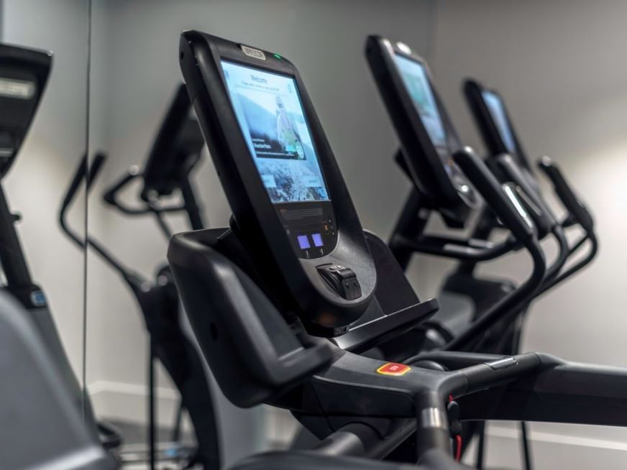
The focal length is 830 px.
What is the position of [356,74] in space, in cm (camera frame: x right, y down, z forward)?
(18, -69, 357)

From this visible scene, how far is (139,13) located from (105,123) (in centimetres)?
59

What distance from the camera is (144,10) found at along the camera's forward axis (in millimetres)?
3619

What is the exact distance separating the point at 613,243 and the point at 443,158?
1876 millimetres

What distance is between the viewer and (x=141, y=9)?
3.58 meters

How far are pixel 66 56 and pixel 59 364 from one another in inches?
23.7

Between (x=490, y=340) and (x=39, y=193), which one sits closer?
(x=39, y=193)

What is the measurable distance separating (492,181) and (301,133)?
2.00 feet

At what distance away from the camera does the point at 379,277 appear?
1.50 metres

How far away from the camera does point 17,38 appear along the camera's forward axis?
1.51 meters

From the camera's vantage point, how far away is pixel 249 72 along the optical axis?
4.11 ft

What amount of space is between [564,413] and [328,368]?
0.47m

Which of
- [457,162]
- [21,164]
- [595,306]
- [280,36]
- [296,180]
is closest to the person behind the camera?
[296,180]

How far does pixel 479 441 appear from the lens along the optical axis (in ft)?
8.41

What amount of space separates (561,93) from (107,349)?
2490mm

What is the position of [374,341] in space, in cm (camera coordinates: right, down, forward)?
(10, 18, 138)

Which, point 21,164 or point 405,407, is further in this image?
point 21,164

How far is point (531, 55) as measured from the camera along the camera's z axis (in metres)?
3.95

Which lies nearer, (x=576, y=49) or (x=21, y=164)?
(x=21, y=164)

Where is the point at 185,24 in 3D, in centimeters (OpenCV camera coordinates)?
(-57, -95, 372)

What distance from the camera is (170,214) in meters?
4.10

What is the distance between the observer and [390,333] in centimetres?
142

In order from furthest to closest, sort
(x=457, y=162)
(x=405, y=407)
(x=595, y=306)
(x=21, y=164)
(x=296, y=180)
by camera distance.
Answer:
1. (x=595, y=306)
2. (x=457, y=162)
3. (x=21, y=164)
4. (x=296, y=180)
5. (x=405, y=407)
